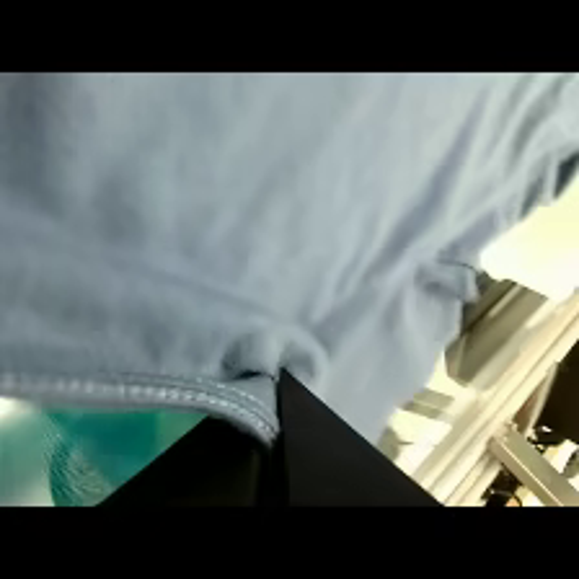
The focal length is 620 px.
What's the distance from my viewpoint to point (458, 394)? That's 54.2 centimeters.
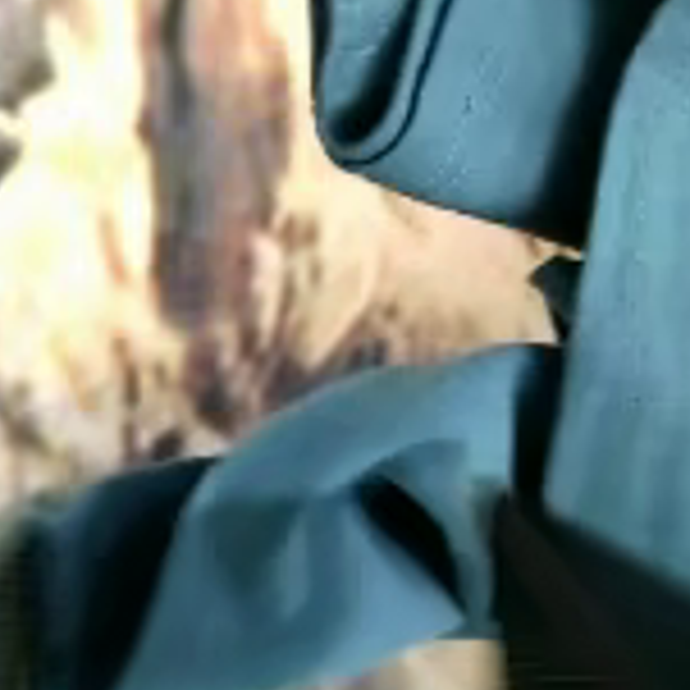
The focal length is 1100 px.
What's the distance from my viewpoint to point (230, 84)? That's 21.3 centimeters.
